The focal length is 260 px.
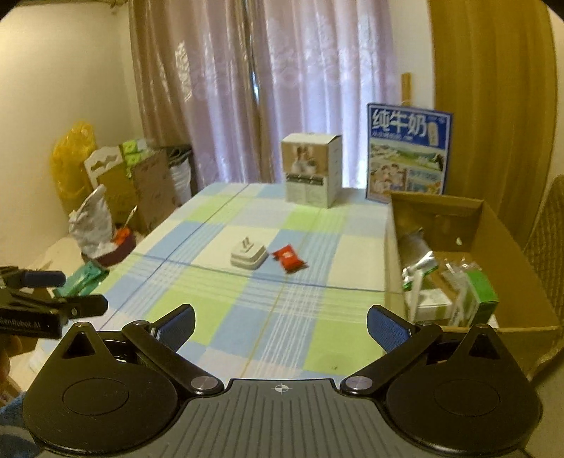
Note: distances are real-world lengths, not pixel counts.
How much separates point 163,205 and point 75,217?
55.7 cm

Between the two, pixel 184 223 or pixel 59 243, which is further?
pixel 59 243

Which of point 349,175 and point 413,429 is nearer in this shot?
point 413,429

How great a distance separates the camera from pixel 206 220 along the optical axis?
0.70 m

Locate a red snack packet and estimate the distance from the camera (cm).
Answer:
(289, 258), 50.3 cm

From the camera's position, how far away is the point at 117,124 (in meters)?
1.61

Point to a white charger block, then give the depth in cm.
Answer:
(247, 257), 50.5 cm

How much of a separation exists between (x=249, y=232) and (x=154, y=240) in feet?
0.85

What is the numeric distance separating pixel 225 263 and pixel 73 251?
1.23 m

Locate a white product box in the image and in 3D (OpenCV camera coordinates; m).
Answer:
(311, 169), at (0.080, -0.191, 0.658)

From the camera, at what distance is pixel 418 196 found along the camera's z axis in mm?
450

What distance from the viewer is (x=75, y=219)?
97.2 centimetres

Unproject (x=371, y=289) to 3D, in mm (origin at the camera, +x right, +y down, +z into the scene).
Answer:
(158, 80, 439)

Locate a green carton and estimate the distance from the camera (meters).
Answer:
(481,292), 0.244 meters

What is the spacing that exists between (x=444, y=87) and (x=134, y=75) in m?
2.05

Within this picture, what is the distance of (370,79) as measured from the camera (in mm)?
1207

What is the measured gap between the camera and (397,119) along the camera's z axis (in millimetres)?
556

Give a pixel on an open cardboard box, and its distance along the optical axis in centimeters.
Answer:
(504,255), 32.0 centimeters

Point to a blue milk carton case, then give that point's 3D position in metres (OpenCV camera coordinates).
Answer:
(407, 153), at (0.320, -0.228, 0.585)

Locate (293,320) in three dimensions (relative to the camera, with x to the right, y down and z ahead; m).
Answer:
(0.020, 0.119, 0.401)

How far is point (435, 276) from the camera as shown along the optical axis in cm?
44.1

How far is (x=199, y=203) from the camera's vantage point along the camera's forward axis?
31.64 inches
